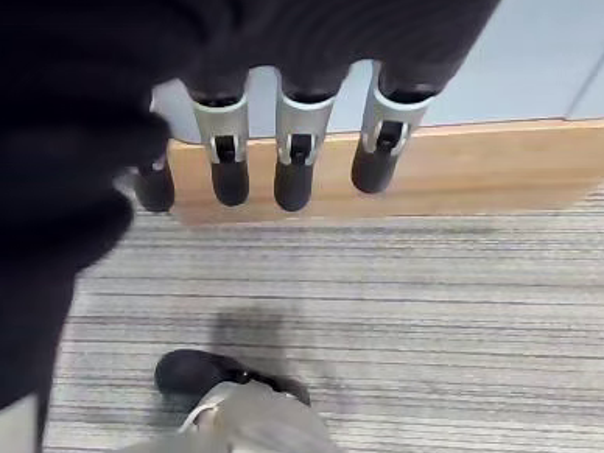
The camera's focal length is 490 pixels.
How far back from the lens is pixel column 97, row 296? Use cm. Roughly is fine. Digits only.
58
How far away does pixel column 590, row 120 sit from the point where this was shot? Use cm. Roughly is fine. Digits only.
48
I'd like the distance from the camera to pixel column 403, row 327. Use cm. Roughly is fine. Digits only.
62
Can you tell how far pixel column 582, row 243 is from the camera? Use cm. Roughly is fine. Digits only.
68
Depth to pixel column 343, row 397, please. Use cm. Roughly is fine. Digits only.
58
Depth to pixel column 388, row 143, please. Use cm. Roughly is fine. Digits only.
21
